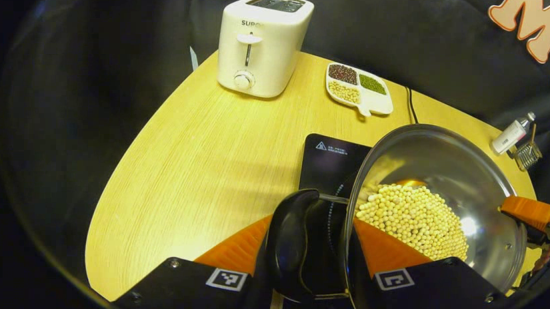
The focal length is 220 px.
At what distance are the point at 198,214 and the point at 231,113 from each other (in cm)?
18.5

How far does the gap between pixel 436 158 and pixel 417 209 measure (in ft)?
0.24

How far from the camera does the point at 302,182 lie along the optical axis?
0.764 feet

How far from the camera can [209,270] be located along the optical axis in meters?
0.08

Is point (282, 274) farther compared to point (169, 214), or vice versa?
point (169, 214)

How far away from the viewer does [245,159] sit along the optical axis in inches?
11.35

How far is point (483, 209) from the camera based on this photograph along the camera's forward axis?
164mm

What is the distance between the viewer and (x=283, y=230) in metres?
0.12

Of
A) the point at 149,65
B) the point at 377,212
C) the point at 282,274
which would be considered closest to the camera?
the point at 282,274

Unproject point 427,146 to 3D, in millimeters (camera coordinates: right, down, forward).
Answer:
(164, -5, 188)

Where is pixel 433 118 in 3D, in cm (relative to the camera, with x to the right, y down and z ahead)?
(39.5, -9.1, 41.9)

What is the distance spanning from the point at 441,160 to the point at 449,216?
0.09 meters

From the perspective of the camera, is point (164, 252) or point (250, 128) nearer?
point (164, 252)

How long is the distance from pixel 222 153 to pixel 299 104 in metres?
0.17

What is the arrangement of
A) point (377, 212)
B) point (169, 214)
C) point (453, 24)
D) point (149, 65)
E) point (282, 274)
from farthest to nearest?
point (149, 65) → point (453, 24) → point (169, 214) → point (377, 212) → point (282, 274)

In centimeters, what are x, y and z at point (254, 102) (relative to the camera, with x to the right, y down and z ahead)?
(-3.7, -10.1, 35.6)

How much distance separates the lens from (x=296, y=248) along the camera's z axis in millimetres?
110

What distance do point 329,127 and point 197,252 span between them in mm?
291

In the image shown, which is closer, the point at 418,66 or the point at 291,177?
the point at 291,177

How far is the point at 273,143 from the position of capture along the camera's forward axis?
0.31m

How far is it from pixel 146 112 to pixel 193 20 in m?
0.34

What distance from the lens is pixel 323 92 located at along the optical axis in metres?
0.40

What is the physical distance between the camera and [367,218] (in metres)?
0.18
